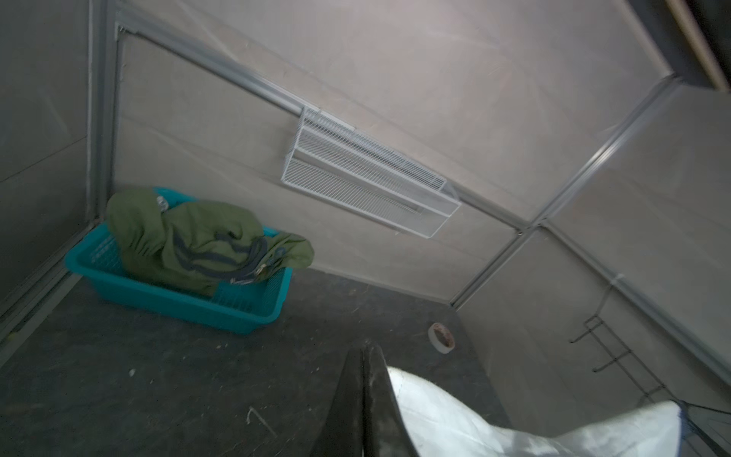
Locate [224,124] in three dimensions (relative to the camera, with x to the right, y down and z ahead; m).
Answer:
(-0.315, -0.199, 0.573)

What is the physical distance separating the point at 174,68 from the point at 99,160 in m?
0.253

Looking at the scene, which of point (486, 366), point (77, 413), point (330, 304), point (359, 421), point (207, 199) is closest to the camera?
point (359, 421)

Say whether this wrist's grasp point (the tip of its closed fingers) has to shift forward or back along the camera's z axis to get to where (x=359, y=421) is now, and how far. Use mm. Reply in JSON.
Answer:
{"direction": "back", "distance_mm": 28}

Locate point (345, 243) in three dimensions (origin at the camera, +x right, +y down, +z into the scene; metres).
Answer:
(-0.061, 0.073, 0.826)

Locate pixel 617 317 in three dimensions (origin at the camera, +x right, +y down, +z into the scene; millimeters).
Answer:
(655, 238, 661)

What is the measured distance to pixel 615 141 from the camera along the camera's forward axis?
76.3 centimetres

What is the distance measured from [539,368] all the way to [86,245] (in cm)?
113.5

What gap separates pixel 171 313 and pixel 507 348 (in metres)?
0.987

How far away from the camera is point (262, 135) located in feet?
1.969

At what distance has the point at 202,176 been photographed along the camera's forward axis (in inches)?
24.75

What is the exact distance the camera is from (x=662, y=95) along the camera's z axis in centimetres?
69.9

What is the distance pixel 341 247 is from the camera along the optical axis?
32.70 inches

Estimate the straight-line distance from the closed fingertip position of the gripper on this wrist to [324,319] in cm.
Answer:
64.2

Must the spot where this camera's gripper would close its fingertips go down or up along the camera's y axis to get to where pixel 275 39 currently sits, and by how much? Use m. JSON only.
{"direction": "up", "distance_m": 0.384}

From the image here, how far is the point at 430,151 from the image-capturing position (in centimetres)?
69.8

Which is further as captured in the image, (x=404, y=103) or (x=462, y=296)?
(x=462, y=296)

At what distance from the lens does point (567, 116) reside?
2.329ft

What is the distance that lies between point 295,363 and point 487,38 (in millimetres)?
800

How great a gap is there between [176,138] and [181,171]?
75 mm

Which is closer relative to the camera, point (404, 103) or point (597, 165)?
point (404, 103)

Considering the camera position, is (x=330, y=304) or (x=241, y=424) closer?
(x=241, y=424)

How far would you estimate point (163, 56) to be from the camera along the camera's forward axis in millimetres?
491

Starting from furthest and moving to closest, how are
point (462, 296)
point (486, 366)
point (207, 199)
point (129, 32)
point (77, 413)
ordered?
1. point (462, 296)
2. point (486, 366)
3. point (207, 199)
4. point (129, 32)
5. point (77, 413)

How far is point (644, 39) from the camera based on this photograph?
632 millimetres

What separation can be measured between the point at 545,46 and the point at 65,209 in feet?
3.589

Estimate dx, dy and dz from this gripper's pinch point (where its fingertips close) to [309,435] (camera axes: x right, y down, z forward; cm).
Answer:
(-10.4, 33.0, 38.7)
